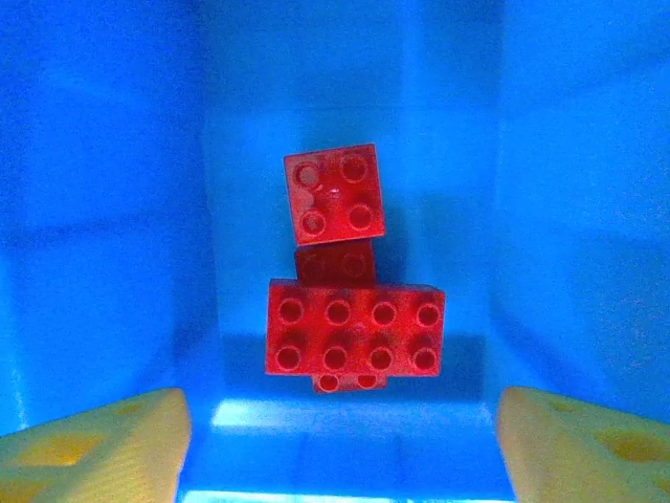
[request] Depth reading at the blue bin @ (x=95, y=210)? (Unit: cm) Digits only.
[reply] 11.0
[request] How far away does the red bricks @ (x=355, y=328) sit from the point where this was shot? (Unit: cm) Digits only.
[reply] 14.6
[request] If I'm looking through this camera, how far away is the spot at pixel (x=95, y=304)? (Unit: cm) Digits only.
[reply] 11.1
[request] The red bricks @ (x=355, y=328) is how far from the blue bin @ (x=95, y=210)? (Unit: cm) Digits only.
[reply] 8.9
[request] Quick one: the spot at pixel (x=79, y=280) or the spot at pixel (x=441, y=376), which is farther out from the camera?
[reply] spot at pixel (x=441, y=376)
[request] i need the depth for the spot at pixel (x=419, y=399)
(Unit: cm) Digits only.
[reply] 19.4
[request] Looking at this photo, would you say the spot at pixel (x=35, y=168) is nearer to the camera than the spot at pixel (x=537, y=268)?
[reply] yes
